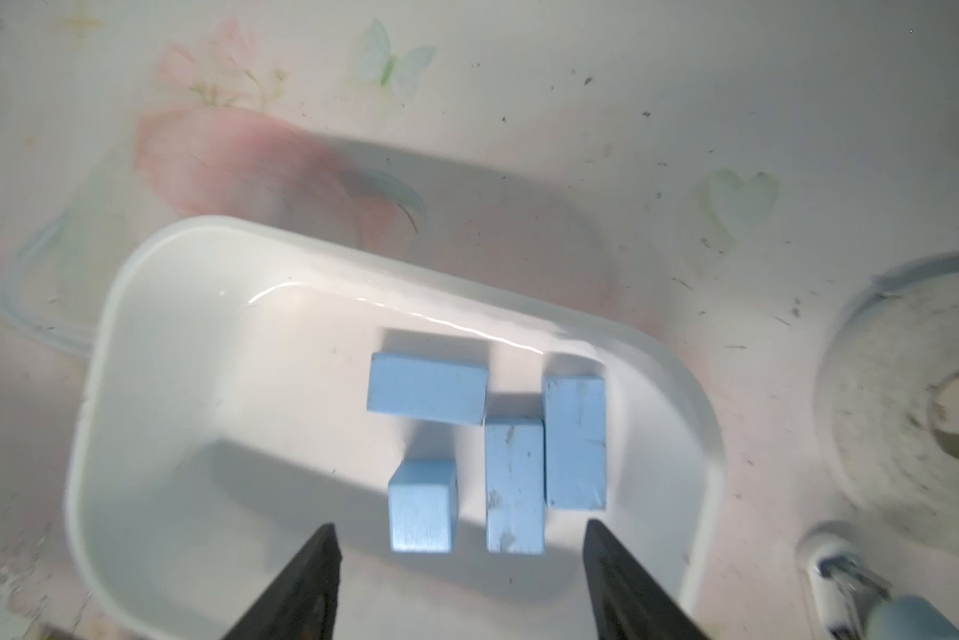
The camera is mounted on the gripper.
left shift needed to align gripper with the long blue brick at (573, 394)? Yes or no?
No.
The blue cube at (424, 483) sideways from the fingers: how far?
14 mm left.
Would moving the gripper 45 mm in its pointing direction leave it still before the long blue brick at (573, 394)? Yes or no?
Yes.
